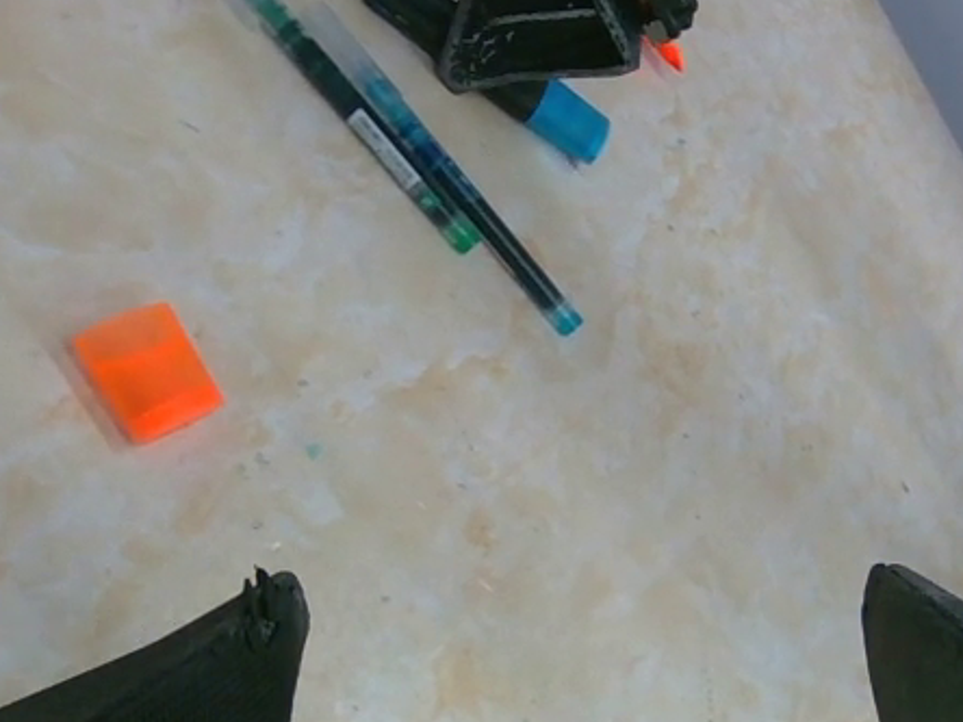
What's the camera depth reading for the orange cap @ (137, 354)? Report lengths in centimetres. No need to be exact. It's roughly 24cm from the lens.
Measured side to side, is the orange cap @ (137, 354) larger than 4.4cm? no
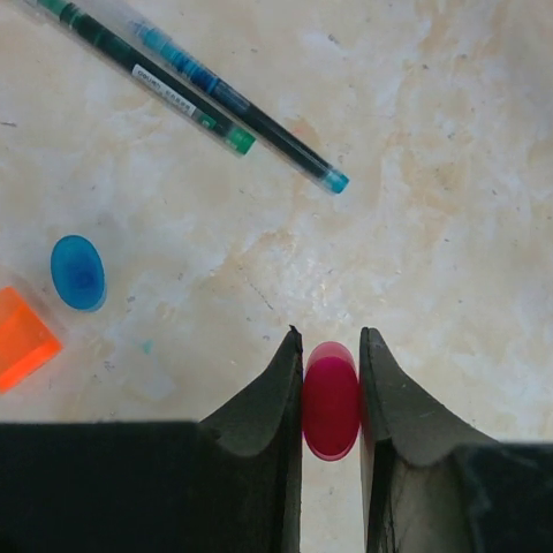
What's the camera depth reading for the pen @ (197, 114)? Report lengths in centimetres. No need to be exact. It's roughly 22cm from the lens.
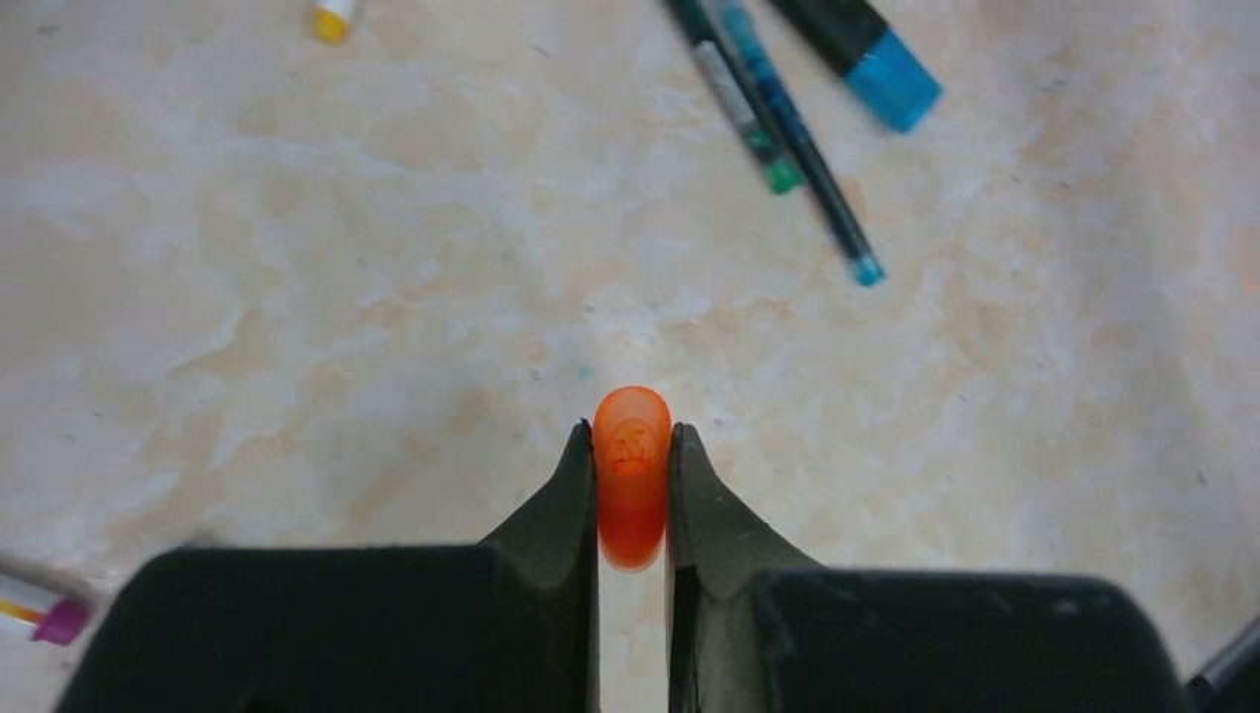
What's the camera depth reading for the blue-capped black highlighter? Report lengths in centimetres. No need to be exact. It's roughly 23cm from the lens.
